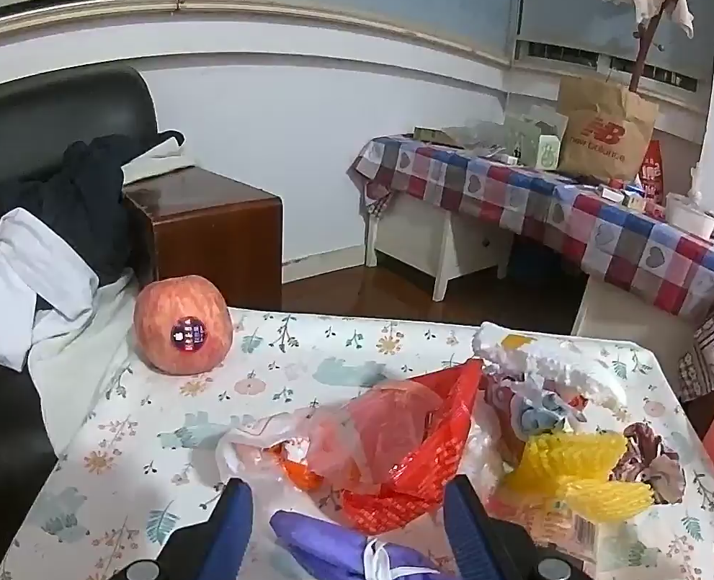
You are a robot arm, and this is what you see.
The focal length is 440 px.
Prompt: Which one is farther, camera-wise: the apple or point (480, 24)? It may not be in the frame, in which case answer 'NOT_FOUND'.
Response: point (480, 24)

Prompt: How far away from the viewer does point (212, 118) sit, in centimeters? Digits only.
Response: 121.8

